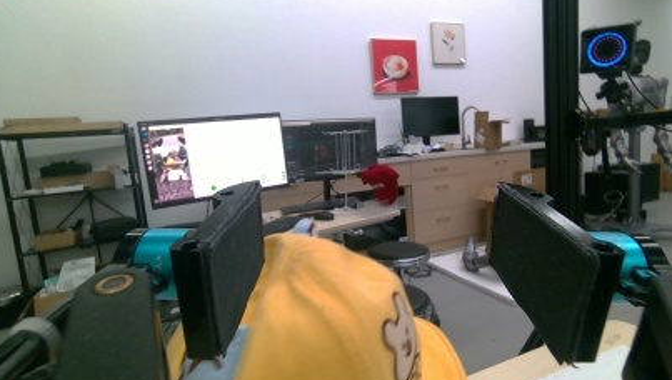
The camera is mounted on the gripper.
camera range to the surface at (105, 27) = 263 cm
the surface at (195, 75) to the surface at (419, 114) dist = 197 cm
depth of the surface at (459, 155) = 308 cm
closer one (the surface at (419, 114), the surface at (195, 75)) = the surface at (195, 75)
deeper of the surface at (439, 144) and the surface at (366, 127) = the surface at (439, 144)
the surface at (439, 144) → the surface at (459, 155) length = 35 cm
